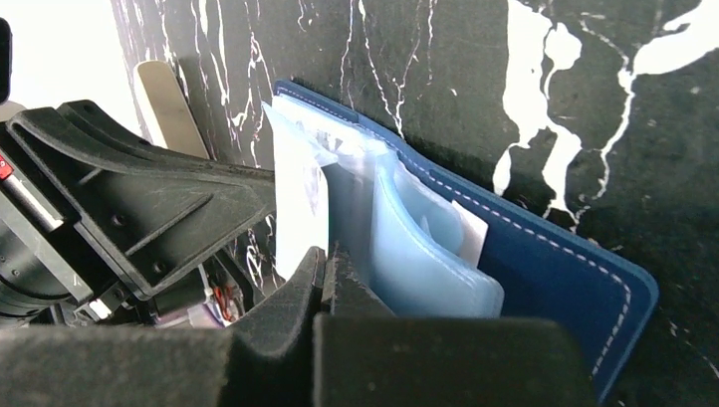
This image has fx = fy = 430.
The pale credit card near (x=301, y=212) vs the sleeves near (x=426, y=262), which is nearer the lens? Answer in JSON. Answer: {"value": "sleeves"}
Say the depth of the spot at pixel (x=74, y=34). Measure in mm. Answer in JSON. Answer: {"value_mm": 542}
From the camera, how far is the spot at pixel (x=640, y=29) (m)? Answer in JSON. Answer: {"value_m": 0.08}
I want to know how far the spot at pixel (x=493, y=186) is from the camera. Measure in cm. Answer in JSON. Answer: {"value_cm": 11}
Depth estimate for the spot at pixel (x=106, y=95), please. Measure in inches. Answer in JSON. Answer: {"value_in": 23}
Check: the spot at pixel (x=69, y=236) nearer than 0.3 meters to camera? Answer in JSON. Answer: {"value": true}
